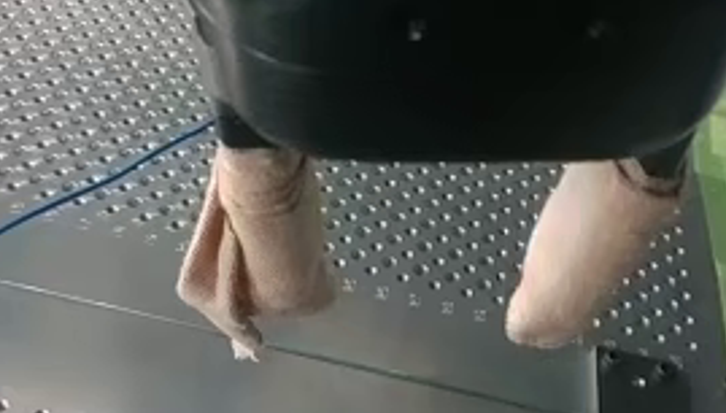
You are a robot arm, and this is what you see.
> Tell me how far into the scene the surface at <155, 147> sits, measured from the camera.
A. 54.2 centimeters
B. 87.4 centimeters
A
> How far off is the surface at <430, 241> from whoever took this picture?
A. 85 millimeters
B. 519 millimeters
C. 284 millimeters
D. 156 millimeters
B
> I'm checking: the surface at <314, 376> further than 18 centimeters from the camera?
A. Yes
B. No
A
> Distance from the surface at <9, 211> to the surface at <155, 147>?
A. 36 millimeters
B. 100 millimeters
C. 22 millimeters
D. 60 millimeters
B
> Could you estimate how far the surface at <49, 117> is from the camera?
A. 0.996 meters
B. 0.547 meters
B
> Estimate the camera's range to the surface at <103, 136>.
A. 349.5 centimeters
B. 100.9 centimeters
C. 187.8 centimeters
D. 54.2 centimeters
D
